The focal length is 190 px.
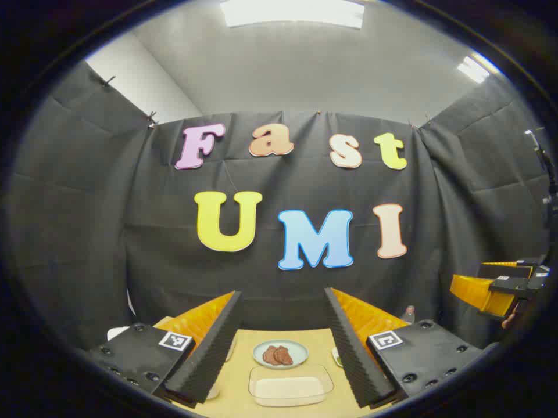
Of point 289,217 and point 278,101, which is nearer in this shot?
point 289,217

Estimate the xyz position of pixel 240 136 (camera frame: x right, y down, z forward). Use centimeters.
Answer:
(-23.3, -49.8, 102.0)

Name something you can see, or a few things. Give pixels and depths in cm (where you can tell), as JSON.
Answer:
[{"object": "clear rectangular dish", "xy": [290, 385]}, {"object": "small bottle", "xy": [408, 314], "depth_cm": 46.0}, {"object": "pale blue plate", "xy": [280, 353]}]

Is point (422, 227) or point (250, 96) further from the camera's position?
point (250, 96)

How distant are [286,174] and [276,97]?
6.384ft

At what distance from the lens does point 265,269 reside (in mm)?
859

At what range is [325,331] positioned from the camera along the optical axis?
0.72 metres

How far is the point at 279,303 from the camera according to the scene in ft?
2.69

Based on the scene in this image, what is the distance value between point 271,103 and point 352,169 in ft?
6.73

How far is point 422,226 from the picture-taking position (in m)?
0.75

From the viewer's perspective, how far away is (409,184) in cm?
88.7

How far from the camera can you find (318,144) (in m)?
0.98

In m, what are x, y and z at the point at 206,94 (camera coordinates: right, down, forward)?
(-1.054, -1.869, 2.036)

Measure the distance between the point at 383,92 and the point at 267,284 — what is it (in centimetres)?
272.1

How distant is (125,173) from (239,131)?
2.661 ft

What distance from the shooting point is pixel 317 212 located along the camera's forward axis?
35.67 inches

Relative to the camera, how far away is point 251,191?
0.95 meters
